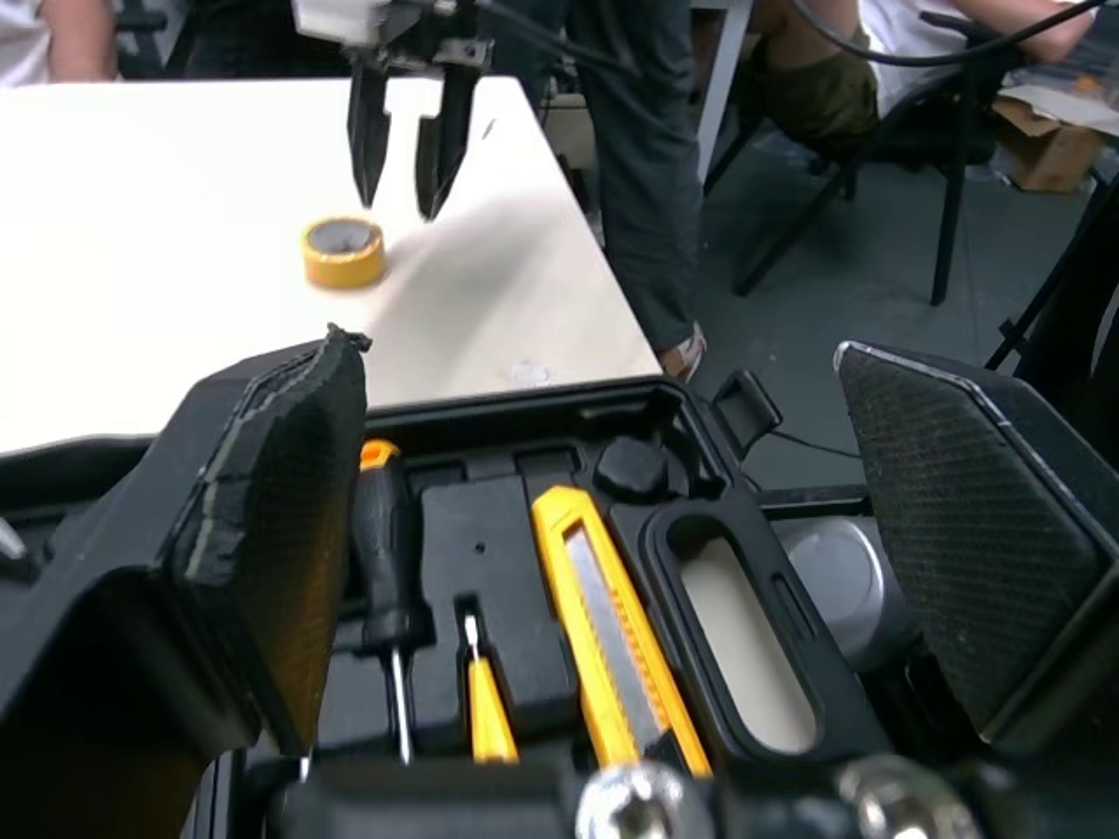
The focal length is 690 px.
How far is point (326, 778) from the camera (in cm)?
4.8
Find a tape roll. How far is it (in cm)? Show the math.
Location: (343, 249)
Edge pixels: (303, 253), (383, 253)
Size in pixels = 383 - 303 = 80 px
Physical size ≈ 4.7 cm
Depth = focal length * physical size / size in pixels = 690 * 4.7 / 80 = 40.5 cm
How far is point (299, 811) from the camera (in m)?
0.046
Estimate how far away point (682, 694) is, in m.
0.215
